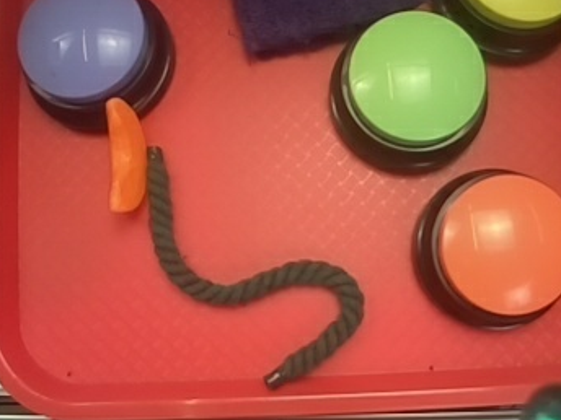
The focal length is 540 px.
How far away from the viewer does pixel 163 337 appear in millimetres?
291

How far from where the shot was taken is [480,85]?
0.895 ft

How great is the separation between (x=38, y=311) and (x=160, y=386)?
81 mm

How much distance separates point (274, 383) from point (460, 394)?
0.323 feet

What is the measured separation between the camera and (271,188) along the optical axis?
0.995 ft

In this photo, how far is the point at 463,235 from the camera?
0.863 ft

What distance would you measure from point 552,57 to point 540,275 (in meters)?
0.137

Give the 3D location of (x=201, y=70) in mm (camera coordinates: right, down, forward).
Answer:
(-45, -79, 319)

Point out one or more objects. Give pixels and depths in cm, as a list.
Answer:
- purple button (88, 36): 29.4 cm
- tray (66, 370): 29.1 cm

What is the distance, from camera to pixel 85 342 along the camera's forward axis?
29.3 cm

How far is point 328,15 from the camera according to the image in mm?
307

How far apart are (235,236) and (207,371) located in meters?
0.075

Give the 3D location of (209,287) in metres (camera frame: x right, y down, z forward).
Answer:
(-0.039, 0.041, 0.290)

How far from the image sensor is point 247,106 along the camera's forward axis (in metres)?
0.314

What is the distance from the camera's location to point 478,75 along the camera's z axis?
0.898 feet
